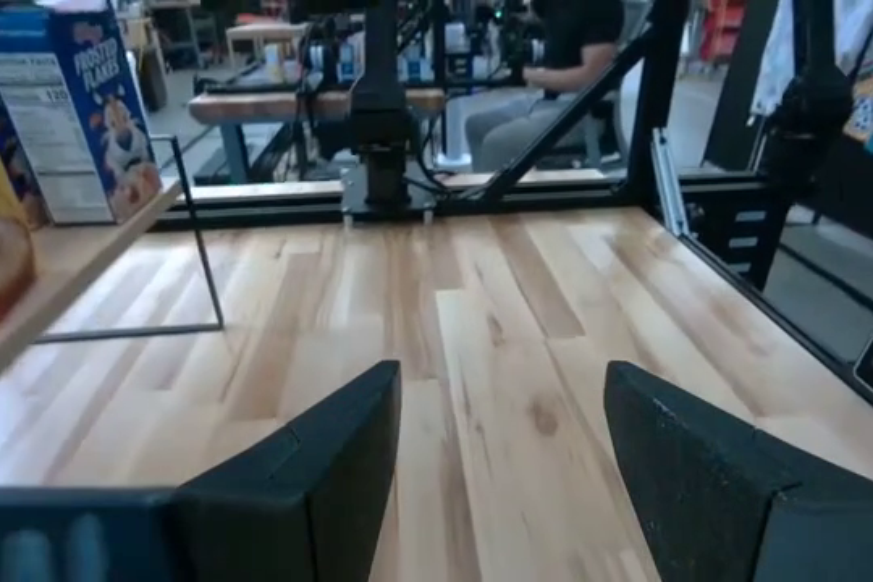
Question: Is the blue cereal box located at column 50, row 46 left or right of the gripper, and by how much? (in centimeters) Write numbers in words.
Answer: Twenty-three centimetres to the left

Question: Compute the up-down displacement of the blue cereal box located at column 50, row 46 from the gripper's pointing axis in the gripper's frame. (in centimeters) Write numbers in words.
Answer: Nine centimetres up

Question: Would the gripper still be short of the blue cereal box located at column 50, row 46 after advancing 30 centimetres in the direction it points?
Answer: No

